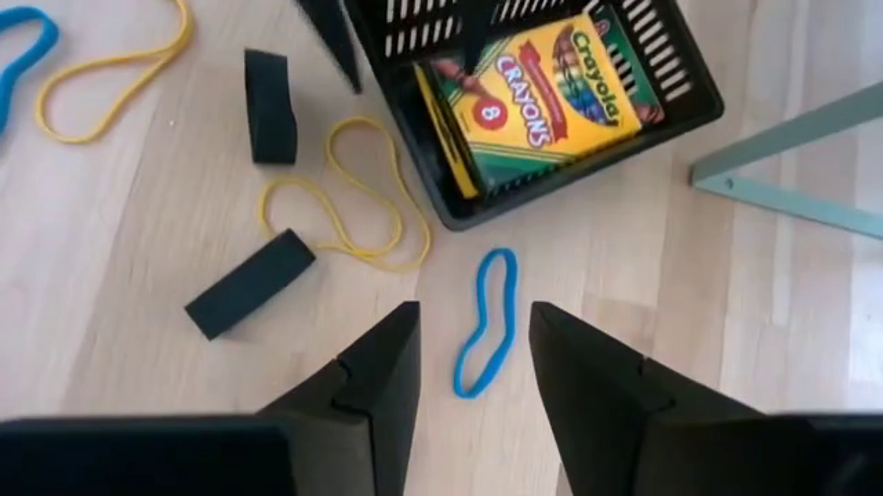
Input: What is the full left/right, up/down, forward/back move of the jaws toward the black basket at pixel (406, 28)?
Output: Left by 2.6 cm, up by 7.8 cm and forward by 13.2 cm.
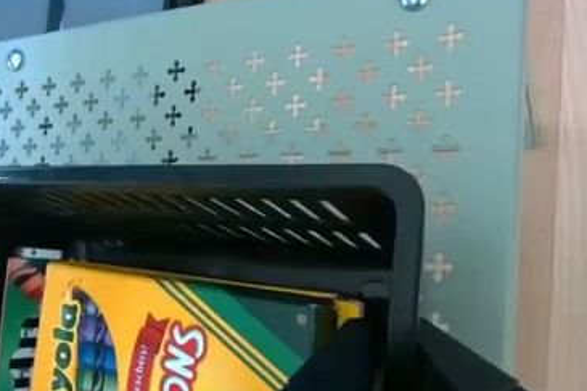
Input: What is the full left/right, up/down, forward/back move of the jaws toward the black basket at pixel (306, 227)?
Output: Left by 1.7 cm, up by 1.8 cm and forward by 2.2 cm.
